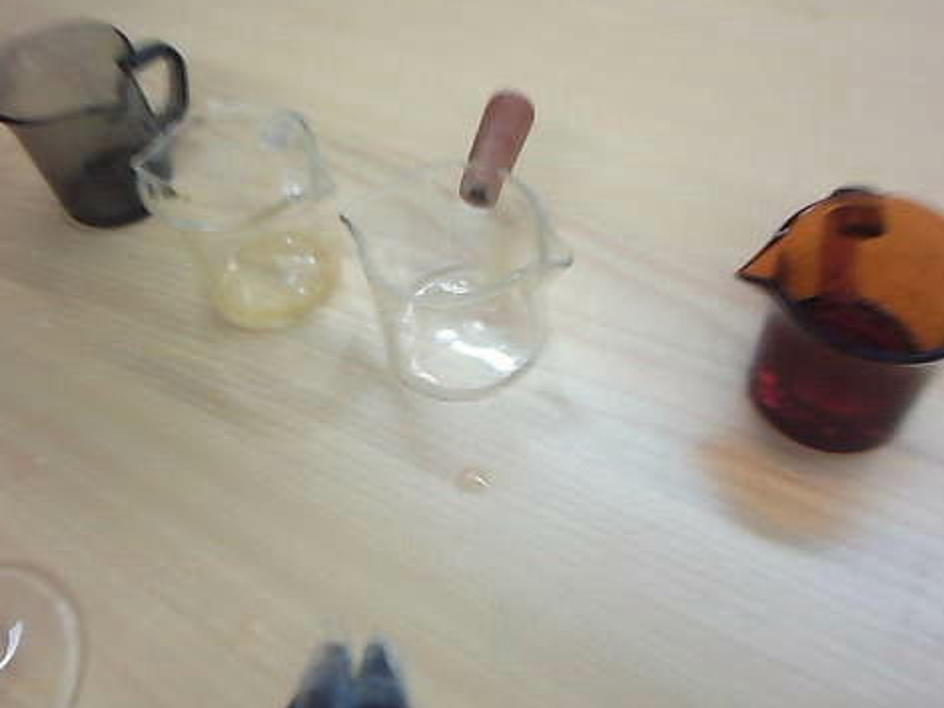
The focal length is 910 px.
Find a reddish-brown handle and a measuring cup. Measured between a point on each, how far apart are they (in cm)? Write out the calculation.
Reddish-brown handle: pixel (507, 112), depth ≈ 33.0 cm
Measuring cup: pixel (456, 270), depth ≈ 34.8 cm
Difference across the image ≈ 6.0 cm
Depth difference = 34.8 − 33.0 = 1.8 cm
Distance = √(difference across the image² + depth difference²) = √(6.0² + 1.8²) = 6.3 cm
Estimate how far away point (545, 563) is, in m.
0.278
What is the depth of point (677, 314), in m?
0.325
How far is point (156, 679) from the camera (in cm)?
27.1
